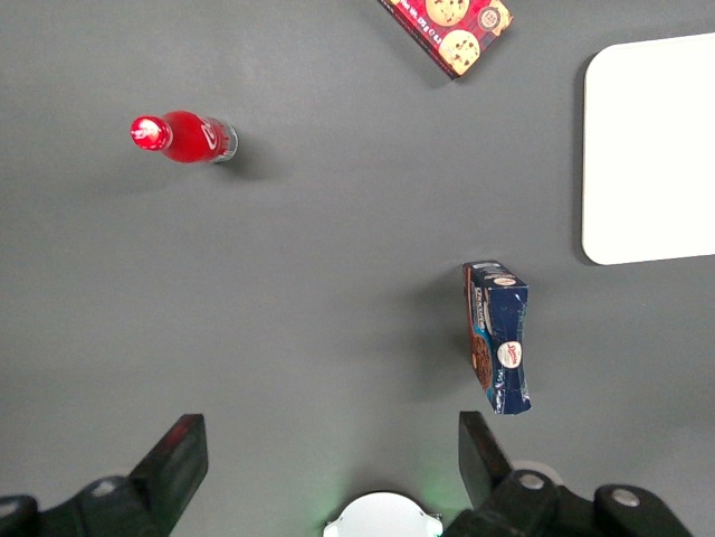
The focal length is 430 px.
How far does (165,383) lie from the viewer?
2.086ft

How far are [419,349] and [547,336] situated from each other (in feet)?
0.607

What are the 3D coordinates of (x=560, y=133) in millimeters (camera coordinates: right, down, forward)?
(250, -176, 540)

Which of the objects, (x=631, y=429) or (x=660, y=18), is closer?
(x=660, y=18)

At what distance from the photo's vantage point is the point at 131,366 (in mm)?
628

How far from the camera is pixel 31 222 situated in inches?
22.43

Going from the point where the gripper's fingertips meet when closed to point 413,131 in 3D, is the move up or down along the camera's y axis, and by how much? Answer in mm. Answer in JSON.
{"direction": "up", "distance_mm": 231}

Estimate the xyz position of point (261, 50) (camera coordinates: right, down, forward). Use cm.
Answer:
(-11.9, -26.8, 51.8)

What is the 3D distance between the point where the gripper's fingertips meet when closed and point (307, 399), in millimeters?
508

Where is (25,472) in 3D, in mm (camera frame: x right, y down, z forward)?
(-526, 311, 678)

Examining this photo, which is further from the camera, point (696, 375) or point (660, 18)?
point (696, 375)

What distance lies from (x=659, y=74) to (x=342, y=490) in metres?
0.723

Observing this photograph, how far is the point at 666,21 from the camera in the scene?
1.661 feet

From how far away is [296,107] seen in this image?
53.5 cm

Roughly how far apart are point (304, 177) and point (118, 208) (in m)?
0.248

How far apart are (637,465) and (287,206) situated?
2.188ft

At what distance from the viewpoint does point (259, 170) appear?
0.555m

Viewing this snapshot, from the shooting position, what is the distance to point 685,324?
0.612m

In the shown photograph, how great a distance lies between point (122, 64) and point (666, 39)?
0.644 m

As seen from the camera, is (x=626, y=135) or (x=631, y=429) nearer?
(x=626, y=135)

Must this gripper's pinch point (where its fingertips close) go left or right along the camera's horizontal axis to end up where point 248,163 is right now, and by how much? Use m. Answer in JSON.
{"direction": "left", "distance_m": 0.131}

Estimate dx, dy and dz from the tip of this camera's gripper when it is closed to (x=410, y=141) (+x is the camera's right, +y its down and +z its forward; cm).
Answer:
(7.5, -21.9, 38.1)

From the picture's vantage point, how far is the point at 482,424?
13.6cm

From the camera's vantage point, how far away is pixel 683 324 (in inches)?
24.12

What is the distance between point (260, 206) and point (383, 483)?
0.470 meters
